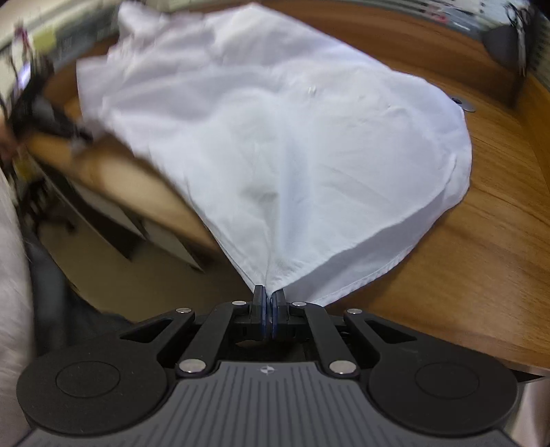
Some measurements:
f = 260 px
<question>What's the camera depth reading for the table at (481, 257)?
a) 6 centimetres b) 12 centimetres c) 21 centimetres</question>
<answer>c</answer>
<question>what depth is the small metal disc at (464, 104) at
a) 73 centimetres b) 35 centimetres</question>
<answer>b</answer>
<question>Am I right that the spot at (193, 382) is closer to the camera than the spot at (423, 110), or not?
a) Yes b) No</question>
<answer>a</answer>
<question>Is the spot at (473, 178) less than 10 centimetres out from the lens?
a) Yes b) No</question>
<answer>b</answer>
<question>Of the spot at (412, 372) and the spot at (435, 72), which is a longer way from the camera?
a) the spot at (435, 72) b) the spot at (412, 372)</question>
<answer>a</answer>
